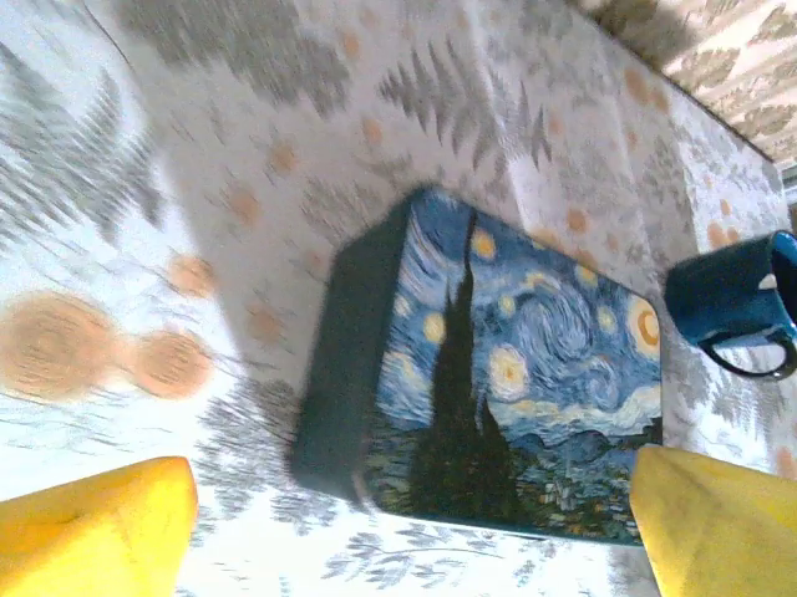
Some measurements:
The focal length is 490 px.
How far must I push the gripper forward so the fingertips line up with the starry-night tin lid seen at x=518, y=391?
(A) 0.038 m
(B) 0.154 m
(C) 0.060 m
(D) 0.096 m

D

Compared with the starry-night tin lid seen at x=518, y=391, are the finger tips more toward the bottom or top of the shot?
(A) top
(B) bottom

B

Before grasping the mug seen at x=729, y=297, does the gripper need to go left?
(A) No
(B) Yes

A

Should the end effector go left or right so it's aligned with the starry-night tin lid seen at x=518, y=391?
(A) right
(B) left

A

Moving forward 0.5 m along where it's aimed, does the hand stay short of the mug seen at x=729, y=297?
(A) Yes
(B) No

B

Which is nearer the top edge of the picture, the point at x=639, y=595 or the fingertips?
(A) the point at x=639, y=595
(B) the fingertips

B

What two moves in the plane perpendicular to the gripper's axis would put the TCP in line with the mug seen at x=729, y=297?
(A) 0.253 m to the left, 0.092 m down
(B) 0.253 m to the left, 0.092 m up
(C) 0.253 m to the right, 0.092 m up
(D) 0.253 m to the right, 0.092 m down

D

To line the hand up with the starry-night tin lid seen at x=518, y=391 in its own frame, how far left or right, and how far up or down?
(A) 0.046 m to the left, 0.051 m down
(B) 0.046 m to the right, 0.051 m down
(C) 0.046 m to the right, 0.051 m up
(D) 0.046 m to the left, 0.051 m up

B

